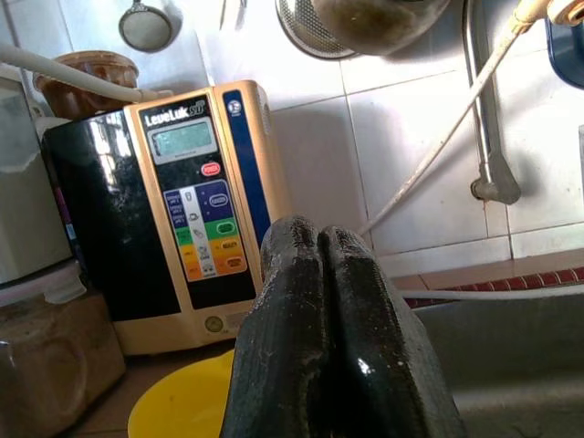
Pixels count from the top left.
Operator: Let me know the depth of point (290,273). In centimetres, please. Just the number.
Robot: 6.8
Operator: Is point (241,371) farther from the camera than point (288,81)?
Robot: No.
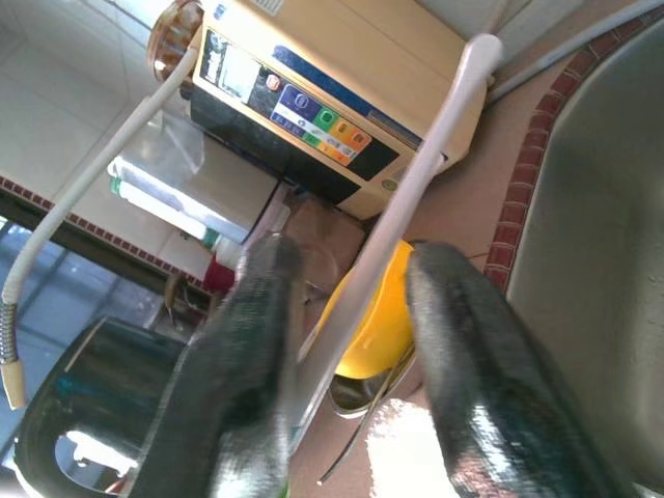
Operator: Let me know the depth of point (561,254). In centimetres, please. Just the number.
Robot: 31.4
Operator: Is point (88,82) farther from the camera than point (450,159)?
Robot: Yes.
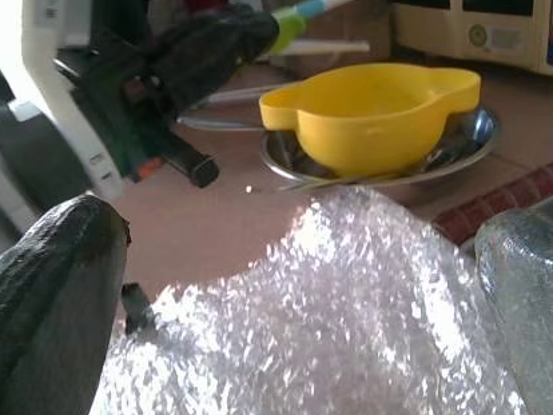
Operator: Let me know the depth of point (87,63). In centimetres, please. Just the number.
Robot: 20.5
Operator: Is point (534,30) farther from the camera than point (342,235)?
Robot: Yes.
